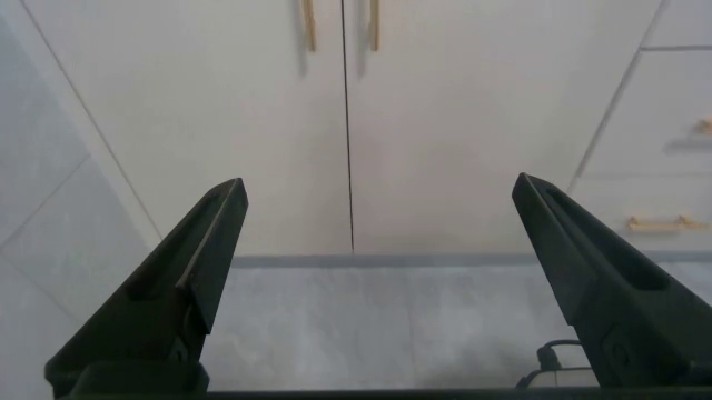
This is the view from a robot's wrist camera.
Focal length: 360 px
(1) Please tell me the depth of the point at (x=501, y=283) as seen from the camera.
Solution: ~34.6 inches
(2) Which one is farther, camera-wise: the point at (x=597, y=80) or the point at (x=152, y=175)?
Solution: the point at (x=152, y=175)
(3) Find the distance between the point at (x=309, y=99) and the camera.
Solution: ~21.8 inches
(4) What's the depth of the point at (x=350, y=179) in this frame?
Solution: ~26.3 inches
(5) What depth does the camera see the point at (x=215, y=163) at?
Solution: ~25.1 inches
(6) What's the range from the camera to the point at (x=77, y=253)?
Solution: ~23.2 inches
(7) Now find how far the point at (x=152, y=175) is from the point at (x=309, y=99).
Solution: ~13.1 inches
